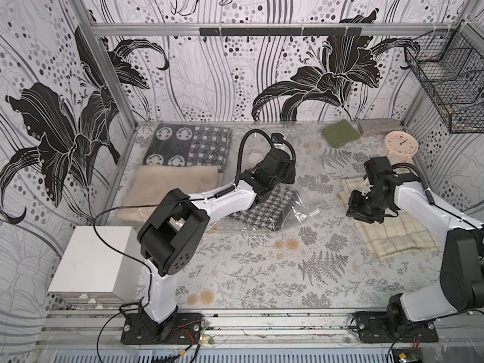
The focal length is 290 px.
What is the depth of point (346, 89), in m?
1.158
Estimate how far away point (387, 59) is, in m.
1.054
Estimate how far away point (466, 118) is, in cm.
94.1
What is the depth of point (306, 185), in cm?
103.5
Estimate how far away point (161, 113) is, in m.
1.239
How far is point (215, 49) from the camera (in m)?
1.013
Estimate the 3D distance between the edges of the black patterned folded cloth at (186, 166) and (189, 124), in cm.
18.1
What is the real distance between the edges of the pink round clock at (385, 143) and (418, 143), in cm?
12.8
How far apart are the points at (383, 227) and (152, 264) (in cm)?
68.2
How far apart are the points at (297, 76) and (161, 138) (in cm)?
58.4
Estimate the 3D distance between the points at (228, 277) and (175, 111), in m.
0.711
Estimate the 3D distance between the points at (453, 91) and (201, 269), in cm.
95.6
